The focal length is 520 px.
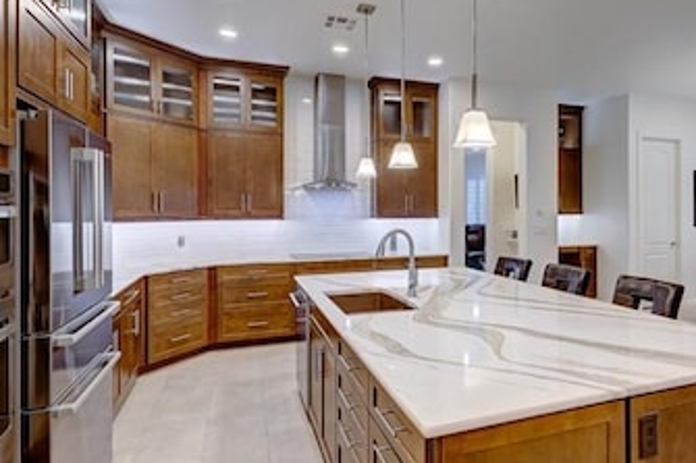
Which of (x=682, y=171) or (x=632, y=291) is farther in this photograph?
(x=682, y=171)

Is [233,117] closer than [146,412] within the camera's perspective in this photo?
No

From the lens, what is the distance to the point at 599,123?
6.63 metres

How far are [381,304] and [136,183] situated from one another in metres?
2.83

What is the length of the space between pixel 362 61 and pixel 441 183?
5.34 ft

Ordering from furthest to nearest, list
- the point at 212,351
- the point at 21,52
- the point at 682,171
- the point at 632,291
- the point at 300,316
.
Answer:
the point at 682,171 → the point at 212,351 → the point at 300,316 → the point at 632,291 → the point at 21,52

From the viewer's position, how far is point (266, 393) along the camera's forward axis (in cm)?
409

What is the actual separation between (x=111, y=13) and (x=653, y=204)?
6286mm

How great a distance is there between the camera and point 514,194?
6685mm

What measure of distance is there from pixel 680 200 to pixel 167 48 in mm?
6320

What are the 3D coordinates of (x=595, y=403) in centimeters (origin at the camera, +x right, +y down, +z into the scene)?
(68, 47, 132)

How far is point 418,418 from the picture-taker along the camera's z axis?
124 cm

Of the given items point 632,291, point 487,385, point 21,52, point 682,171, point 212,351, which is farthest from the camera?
point 682,171

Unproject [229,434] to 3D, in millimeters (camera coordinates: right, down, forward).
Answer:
(-675, 1242, 3404)

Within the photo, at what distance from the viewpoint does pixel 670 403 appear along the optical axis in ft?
4.61

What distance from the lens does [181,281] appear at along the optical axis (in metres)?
4.95

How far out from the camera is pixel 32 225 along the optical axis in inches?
81.4

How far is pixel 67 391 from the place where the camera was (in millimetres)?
2291

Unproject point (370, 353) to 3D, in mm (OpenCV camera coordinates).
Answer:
(97, 404, 1749)

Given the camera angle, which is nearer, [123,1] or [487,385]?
[487,385]

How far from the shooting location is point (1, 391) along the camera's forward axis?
2.00 metres

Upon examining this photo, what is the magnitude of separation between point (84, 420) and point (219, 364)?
244cm

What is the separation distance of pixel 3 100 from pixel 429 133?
4.57 metres
